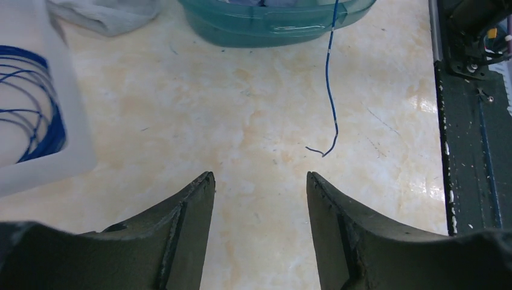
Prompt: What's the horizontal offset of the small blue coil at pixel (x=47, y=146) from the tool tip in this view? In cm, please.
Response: It comes to 19.4 cm to the left.

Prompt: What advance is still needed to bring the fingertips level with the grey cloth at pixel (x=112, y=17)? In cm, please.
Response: Something like 20.1 cm.

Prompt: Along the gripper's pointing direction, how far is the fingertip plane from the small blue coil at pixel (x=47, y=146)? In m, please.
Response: 0.068 m ahead.

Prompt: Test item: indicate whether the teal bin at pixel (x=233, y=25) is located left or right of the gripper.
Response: The teal bin at pixel (x=233, y=25)? left.

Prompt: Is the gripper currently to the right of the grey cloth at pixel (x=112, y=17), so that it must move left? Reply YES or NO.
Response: YES

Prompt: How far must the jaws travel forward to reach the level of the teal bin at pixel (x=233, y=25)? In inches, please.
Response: 6.2 in or so.

